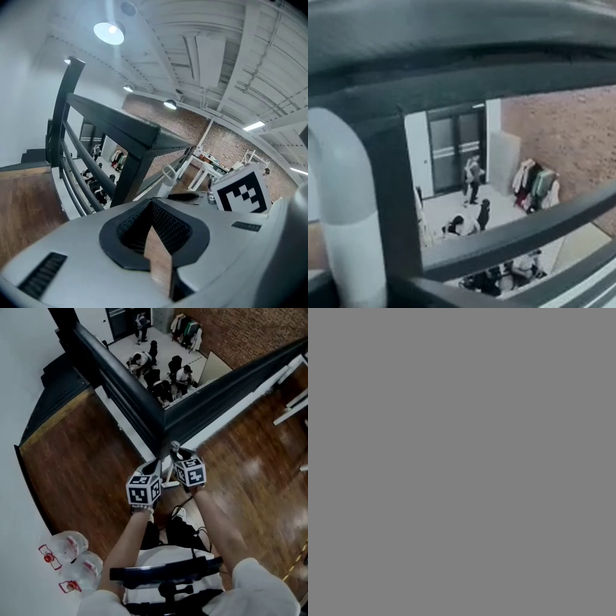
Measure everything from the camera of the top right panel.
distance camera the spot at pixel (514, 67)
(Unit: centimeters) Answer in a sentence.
In camera coordinates, the spot at pixel (514, 67) has a depth of 15.7 centimeters.

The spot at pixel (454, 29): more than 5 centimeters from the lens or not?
yes

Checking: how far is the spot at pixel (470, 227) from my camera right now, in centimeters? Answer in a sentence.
The spot at pixel (470, 227) sits 486.5 centimeters from the camera.

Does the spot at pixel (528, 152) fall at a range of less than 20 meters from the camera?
yes

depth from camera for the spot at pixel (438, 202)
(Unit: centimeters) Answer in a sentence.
Relative to the camera, the spot at pixel (438, 202) sits at a depth of 669.8 centimeters.

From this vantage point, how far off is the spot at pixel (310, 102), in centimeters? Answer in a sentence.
The distance from the camera to the spot at pixel (310, 102) is 10.4 centimeters.

